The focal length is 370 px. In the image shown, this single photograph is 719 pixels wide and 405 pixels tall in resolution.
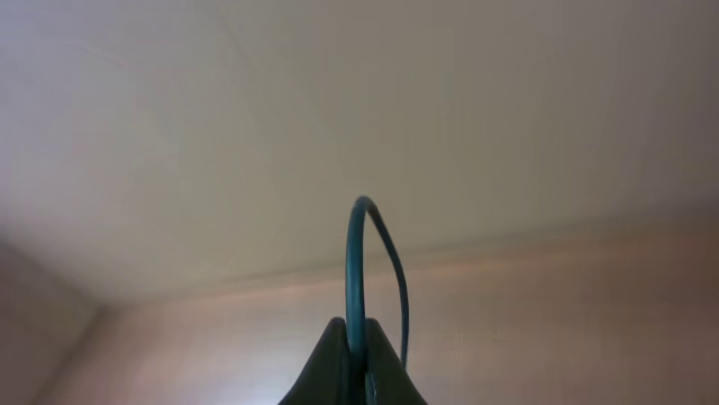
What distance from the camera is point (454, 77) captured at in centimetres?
38.4

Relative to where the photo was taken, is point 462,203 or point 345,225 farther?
point 345,225

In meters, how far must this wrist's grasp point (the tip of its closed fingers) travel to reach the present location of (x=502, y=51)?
0.351

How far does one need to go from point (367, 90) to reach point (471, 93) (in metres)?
0.113

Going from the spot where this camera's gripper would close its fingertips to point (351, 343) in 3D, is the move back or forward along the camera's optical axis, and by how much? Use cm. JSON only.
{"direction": "back", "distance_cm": 1.8}

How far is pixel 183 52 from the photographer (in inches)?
16.39

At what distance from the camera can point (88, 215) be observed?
26.80 inches

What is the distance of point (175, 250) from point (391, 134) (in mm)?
516

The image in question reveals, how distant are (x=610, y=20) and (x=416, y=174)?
0.835 ft

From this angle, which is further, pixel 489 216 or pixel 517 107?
pixel 489 216

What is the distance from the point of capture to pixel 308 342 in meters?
0.579

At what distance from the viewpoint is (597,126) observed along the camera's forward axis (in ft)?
1.307

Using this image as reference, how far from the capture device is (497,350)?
445 mm

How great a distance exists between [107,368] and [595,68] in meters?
0.993

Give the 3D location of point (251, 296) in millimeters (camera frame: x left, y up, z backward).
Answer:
(208, -188, -721)

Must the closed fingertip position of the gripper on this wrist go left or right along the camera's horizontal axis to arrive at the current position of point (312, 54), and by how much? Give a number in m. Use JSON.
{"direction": "left", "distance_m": 0.047}

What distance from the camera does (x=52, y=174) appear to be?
612 millimetres

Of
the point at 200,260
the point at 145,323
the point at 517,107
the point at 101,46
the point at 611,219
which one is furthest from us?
the point at 145,323

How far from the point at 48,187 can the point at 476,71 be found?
0.725m

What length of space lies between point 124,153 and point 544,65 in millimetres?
573

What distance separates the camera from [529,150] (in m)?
0.433

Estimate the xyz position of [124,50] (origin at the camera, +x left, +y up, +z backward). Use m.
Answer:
(0.274, 0.179, -0.426)

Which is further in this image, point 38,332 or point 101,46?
point 38,332

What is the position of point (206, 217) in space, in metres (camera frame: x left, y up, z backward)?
(0.259, -0.028, -0.629)

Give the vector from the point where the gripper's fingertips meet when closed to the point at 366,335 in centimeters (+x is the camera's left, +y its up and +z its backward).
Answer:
(-0.3, 0.6, 1.5)

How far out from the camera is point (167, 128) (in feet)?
1.638

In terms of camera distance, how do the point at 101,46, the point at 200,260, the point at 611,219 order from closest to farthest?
the point at 101,46 < the point at 611,219 < the point at 200,260
